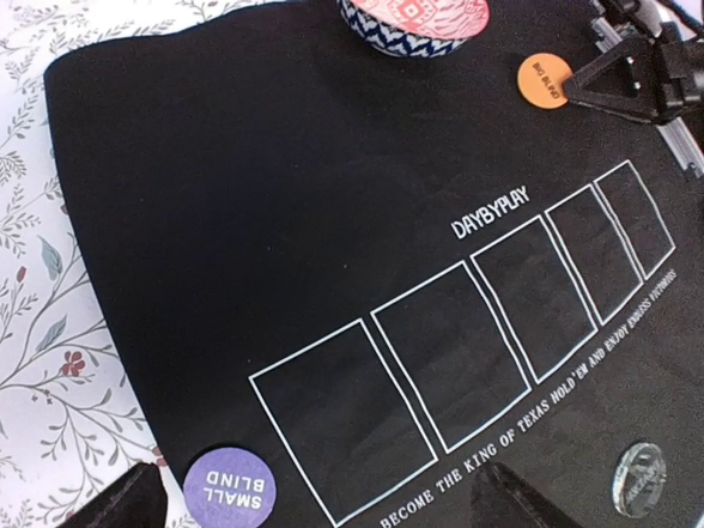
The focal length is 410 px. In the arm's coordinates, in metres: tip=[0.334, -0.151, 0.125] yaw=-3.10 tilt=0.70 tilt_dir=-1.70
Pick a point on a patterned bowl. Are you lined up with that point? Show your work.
Patterned bowl: at (405, 29)
Going straight down, the gripper lands at: (288, 433)
Gap right in the image ≈ 0.065 m
Gap up in the image ≈ 0.234 m
Image right, in the arm's axes = (cos(yaw), sin(yaw)) = (cos(-3.10), sin(-3.10)) = (-0.999, -0.042)
Image up, in the arm's axes = (-sin(yaw), cos(yaw)) = (0.042, -0.999)
Move = gap right × image right + gap up × image up = 0.065 × (-0.999, -0.042) + 0.234 × (0.042, -0.999) = (-0.055, -0.236) m
New position = tip + move = (0.334, -0.151) + (-0.055, -0.236) = (0.279, -0.387) m
Distance to move = √((-0.055)² + (-0.236)²) = 0.242 m
Lined up (within 0.02 m)? 0.242 ≥ 0.02, so no
